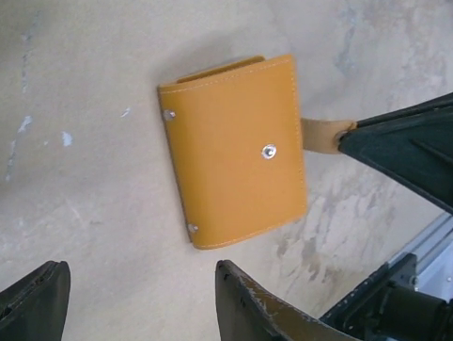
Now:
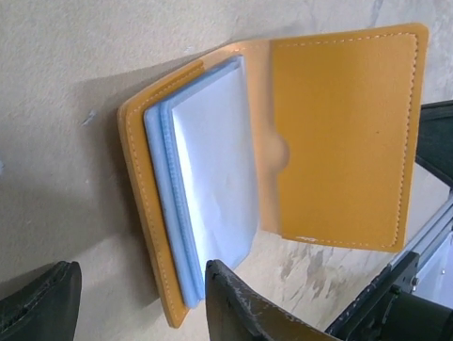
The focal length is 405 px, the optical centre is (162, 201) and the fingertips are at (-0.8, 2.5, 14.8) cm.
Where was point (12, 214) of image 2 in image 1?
[76, 170]
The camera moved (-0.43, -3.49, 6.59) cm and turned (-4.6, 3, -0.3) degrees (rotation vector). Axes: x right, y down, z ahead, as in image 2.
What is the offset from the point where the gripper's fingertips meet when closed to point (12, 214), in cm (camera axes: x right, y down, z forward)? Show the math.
In image 1: (76, 170)
Lens distortion: small
With the camera's turn undone = (76, 170) rotated by (4.6, -3, 0.3) degrees = (53, 136)
Disparity in y = 136 - 214 = -78 px
Pixels from centre = 136 - 201 = -65 px
Depth = (focal length · move down - pixels from centre · move ahead) / disparity = (405 · (-3.49) - (-65) · 6.59) / (-78) = (-1413.45 - (-428.35)) / (-78) = -985.1 / (-78) = 12.6 cm
Right of the camera = (x - centre x) · depth / focal length = (12 - 162) · 12.6 / 405 = -4.7 cm
Down from the camera = (y - centre y) · depth / focal length = (214 - 201) · 12.6 / 405 = 0.4 cm
Offset = (right, down, depth) - fingertips = (-4.7, 0.4, 12.6) - (-0.8, 2.5, 14.8) = (-3.9, -2.1, -2.2) cm
Is that point where the fingertips would close? no
